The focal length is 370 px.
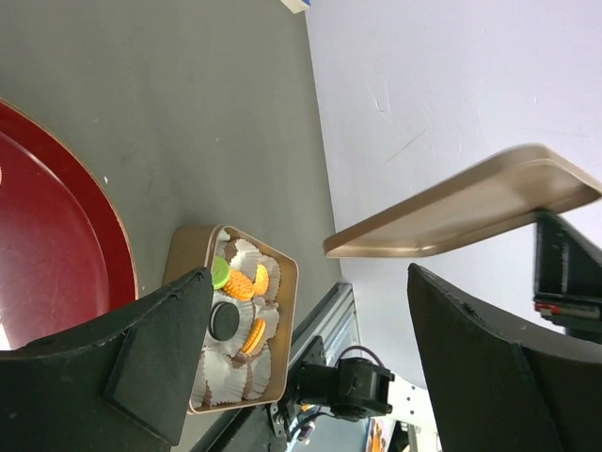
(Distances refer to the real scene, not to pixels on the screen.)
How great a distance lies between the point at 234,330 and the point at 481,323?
1.328 ft

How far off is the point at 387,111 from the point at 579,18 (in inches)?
13.04

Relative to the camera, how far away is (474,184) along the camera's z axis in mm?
246

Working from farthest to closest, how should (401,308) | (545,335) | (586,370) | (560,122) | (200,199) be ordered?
(401,308)
(560,122)
(200,199)
(545,335)
(586,370)

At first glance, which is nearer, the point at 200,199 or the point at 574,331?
the point at 574,331

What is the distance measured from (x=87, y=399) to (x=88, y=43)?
340 mm

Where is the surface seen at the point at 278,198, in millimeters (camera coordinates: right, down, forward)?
(-44, -46, 596)

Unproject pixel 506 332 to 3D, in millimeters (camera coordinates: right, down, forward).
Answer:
(43, 23, 78)

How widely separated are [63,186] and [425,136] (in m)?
0.629

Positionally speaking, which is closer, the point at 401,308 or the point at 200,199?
the point at 200,199

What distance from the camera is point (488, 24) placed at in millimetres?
633

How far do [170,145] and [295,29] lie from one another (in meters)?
0.413

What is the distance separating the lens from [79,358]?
6.6cm

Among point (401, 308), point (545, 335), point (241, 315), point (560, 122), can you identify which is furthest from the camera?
point (401, 308)

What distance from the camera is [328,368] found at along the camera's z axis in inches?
23.41

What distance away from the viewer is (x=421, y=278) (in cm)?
12.5

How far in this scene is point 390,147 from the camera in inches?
29.67

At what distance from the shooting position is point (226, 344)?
1.468ft

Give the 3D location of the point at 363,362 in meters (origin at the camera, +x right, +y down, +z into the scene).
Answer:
(0.088, 0.206, 0.558)

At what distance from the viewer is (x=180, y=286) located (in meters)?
0.116

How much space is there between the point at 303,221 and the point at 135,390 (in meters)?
0.590

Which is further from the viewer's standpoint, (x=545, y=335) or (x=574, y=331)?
(x=574, y=331)

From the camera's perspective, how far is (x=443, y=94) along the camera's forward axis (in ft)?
2.263
